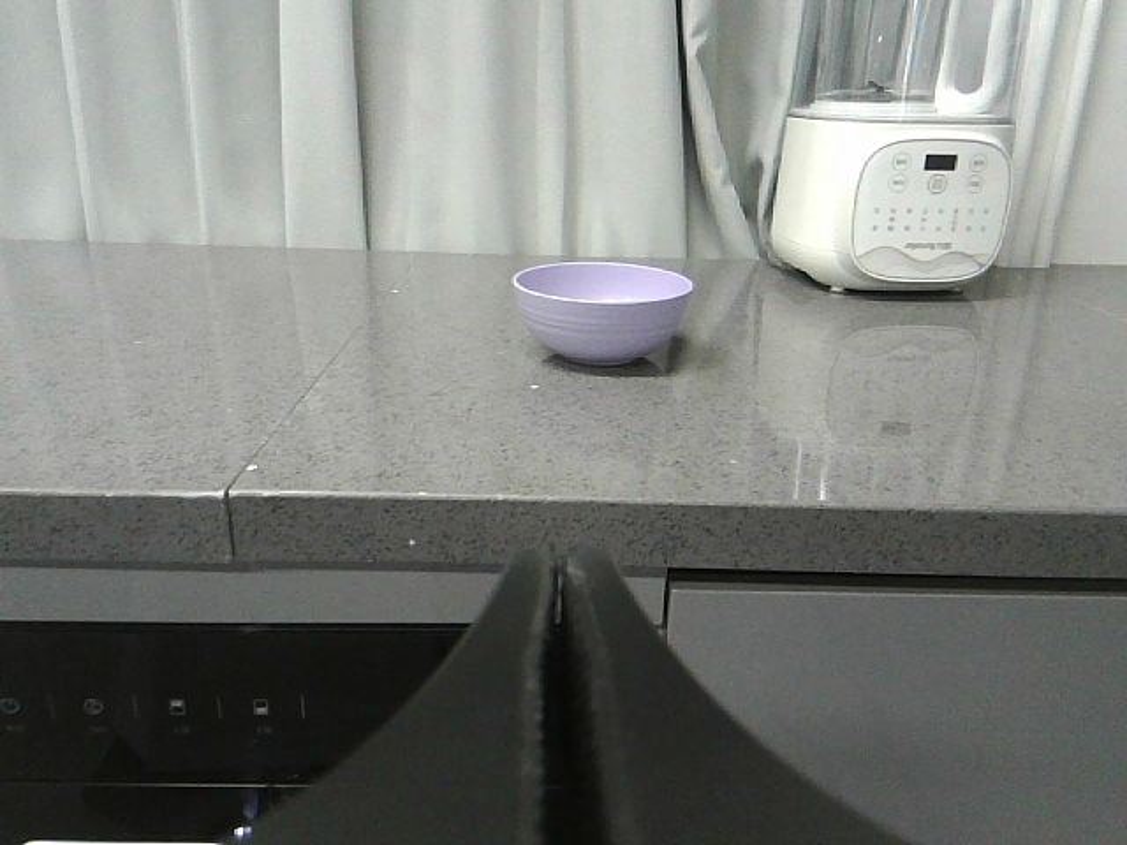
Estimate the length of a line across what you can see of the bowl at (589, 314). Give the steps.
Physical size ≈ 11.5 cm
Edge pixels: (522, 314), (682, 314)
Size in pixels = 682 − 522 = 160 px
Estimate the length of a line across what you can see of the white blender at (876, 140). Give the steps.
Physical size ≈ 21.2 cm
Edge pixels: (784, 133), (1009, 151)
Size in pixels = √((1009 − 784)² + (151 − 133)²) = 226 px
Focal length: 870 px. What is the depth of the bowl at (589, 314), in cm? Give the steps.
Depth = focal length × physical size ÷ size in pixels = 870 × 11.5 ÷ 160 = 62.5 cm
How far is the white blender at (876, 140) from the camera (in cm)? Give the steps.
Depth = focal length × physical size ÷ size in pixels = 870 × 21.2 ÷ 226 = 81.6 cm
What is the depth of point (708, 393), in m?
0.598
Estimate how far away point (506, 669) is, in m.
0.085
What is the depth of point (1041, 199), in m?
1.023
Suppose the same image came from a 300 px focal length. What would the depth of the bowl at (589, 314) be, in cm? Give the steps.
Depth = focal length × physical size ÷ size in pixels = 300 × 11.5 ÷ 160 = 21.6 cm
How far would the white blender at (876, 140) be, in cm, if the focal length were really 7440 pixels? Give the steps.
Depth = focal length × physical size ÷ size in pixels = 7440 × 21.2 ÷ 226 = 697.9 cm
